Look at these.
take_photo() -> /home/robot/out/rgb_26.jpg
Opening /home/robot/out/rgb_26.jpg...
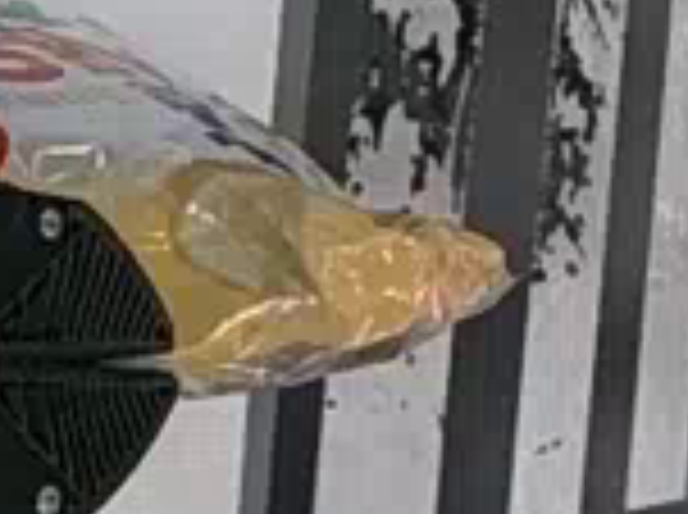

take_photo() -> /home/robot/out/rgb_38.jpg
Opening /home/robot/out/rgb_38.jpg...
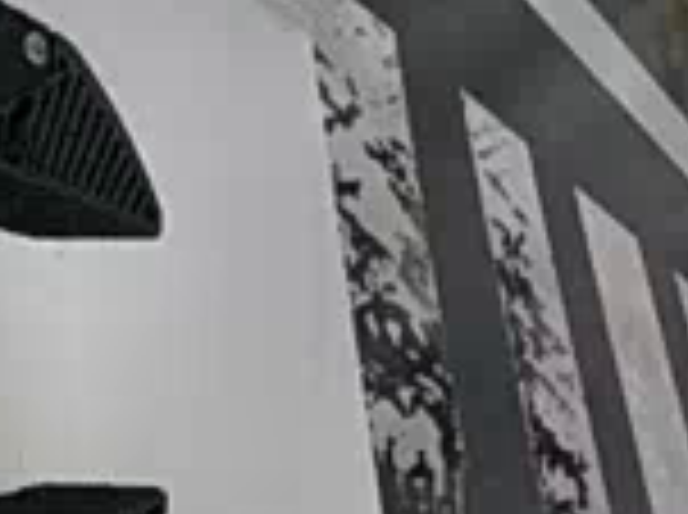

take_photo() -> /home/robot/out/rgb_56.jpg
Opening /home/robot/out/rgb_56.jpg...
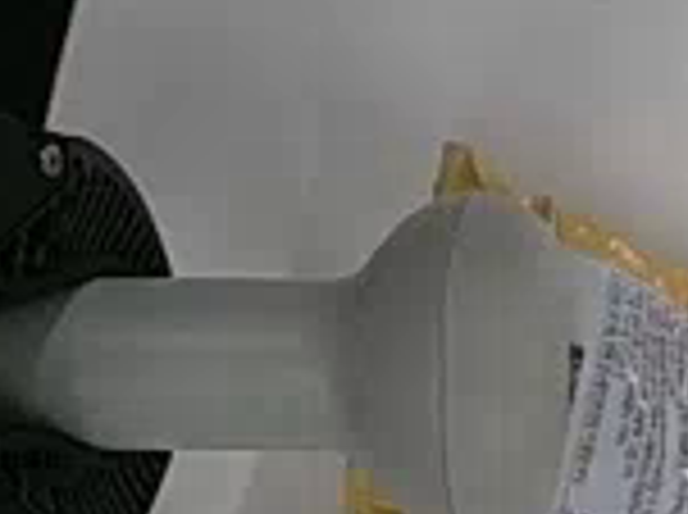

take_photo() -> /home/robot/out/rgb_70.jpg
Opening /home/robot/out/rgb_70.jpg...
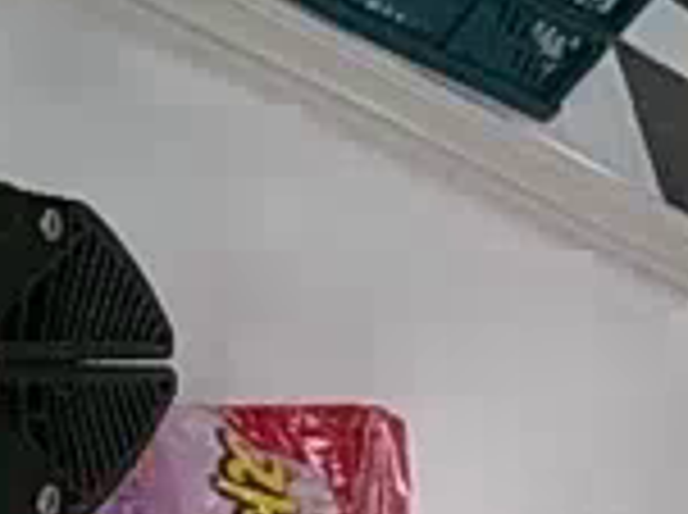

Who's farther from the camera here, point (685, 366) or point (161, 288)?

point (685, 366)

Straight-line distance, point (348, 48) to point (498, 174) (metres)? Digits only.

0.11

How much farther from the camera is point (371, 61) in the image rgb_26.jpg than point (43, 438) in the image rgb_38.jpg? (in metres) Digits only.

1.48

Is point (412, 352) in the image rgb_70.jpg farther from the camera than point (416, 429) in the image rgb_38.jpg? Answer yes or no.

No.

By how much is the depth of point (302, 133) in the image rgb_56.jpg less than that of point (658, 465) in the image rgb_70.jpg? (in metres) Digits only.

0.19

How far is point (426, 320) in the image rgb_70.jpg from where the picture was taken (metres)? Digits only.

0.46

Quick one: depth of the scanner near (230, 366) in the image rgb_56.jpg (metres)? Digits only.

0.18

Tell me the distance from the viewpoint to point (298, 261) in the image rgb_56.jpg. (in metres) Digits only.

0.29

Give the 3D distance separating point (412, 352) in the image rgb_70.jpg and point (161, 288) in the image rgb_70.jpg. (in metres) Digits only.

0.11

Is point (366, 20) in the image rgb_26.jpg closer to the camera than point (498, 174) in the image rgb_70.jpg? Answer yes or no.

No.

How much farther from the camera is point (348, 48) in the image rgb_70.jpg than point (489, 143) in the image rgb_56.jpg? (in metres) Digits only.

0.20

